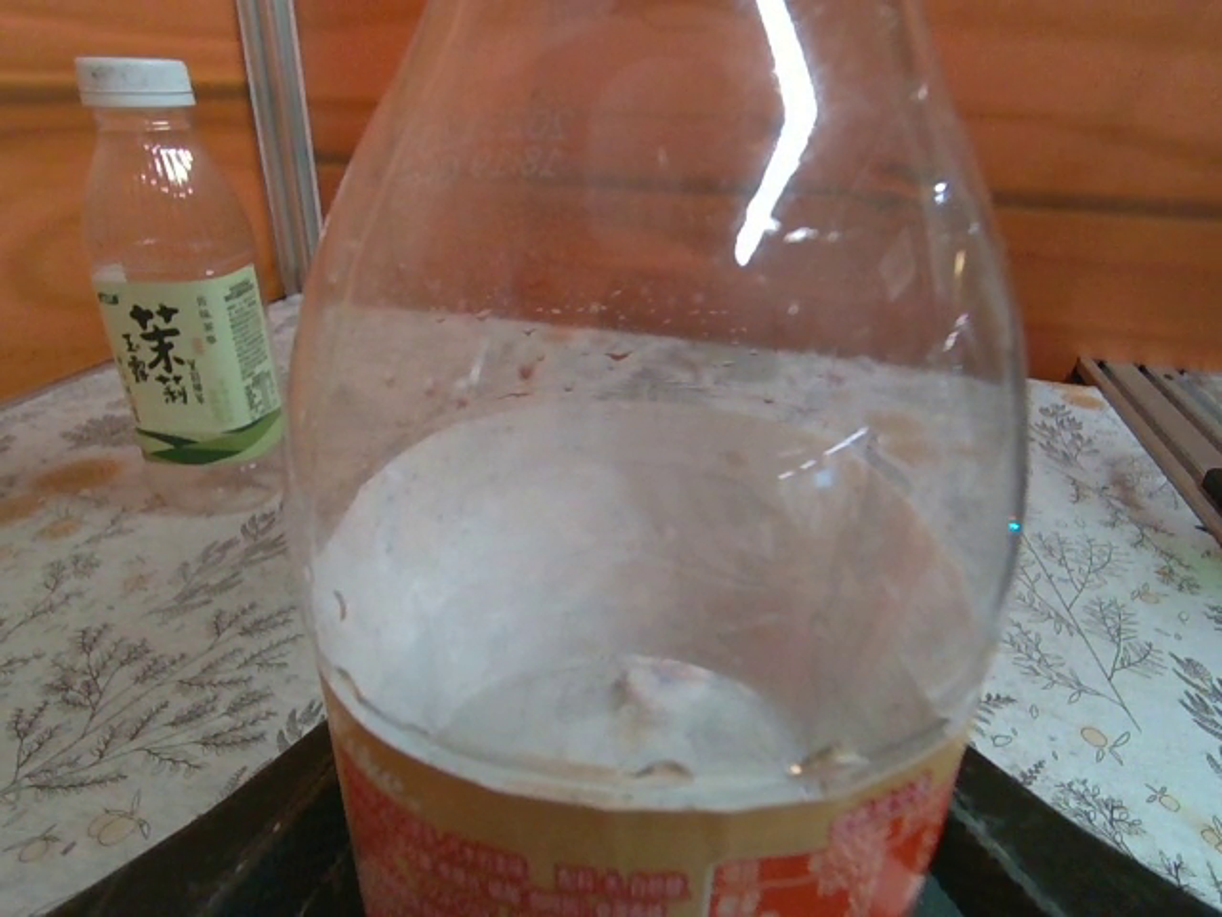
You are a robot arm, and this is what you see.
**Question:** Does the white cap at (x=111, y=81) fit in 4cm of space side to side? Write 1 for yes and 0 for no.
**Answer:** 1

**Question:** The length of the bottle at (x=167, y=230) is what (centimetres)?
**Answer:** 19.9

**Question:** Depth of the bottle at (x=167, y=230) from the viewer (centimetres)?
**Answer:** 31.4

